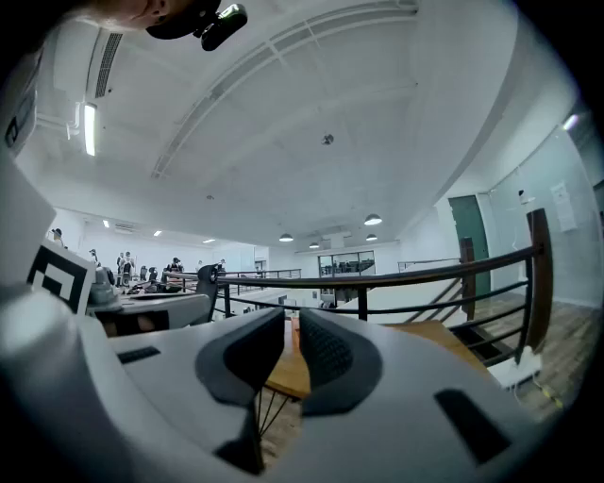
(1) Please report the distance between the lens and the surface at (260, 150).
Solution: roughly 8.2 feet
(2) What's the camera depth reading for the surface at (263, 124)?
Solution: roughly 6.5 feet
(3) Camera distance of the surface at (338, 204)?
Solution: roughly 14.7 feet
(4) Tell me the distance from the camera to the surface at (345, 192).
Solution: roughly 12.8 feet
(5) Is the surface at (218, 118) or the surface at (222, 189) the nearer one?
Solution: the surface at (218, 118)
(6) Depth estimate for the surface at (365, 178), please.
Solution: roughly 10.9 feet
